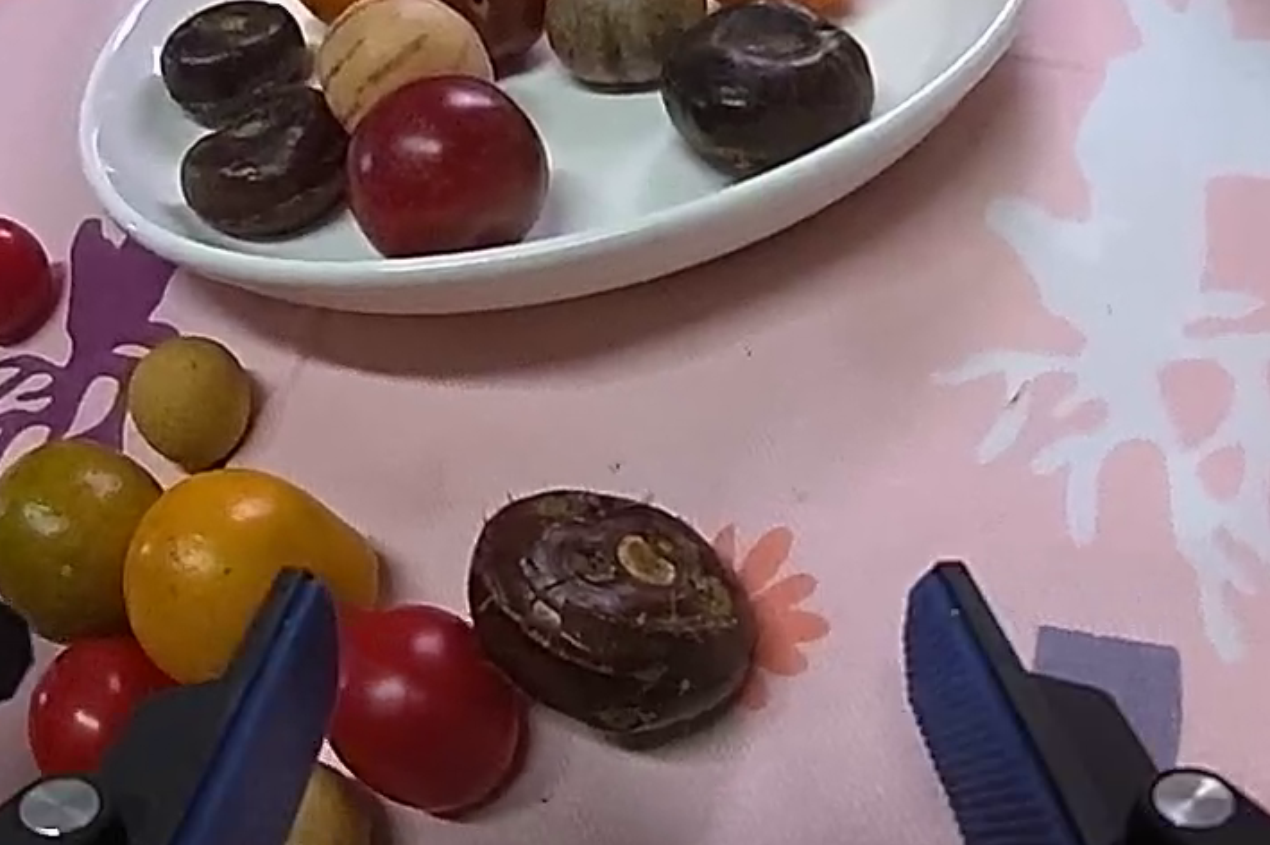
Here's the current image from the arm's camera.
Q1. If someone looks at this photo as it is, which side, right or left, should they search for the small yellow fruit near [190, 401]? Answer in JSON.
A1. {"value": "left"}

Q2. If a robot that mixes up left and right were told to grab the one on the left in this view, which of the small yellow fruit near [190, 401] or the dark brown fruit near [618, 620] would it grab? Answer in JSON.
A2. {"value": "the dark brown fruit"}

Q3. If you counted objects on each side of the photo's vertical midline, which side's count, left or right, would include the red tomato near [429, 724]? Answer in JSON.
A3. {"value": "left"}

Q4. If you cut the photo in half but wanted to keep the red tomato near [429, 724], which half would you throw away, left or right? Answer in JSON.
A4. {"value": "right"}

